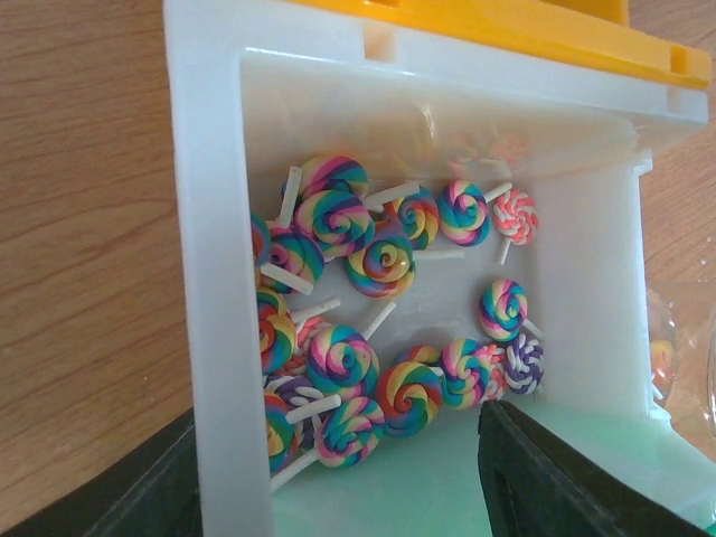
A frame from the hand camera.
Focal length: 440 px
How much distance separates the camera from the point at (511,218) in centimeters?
18.6 cm
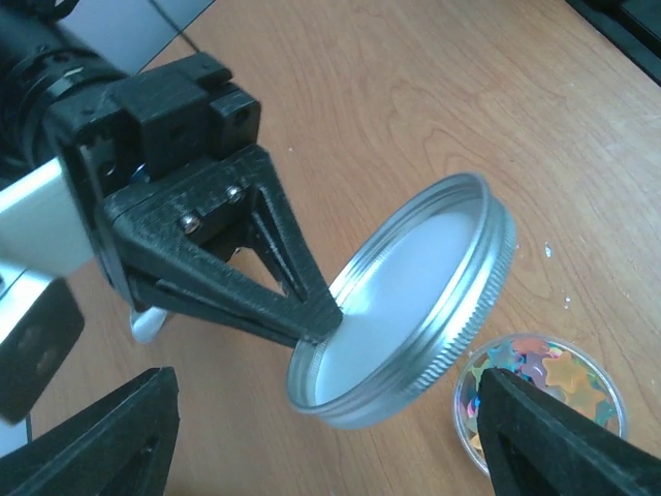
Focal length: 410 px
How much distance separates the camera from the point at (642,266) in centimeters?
24.9 cm
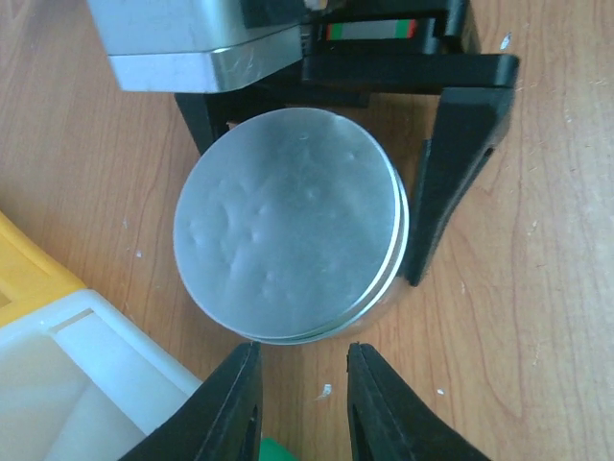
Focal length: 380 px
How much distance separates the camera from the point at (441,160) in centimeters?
12.5 cm
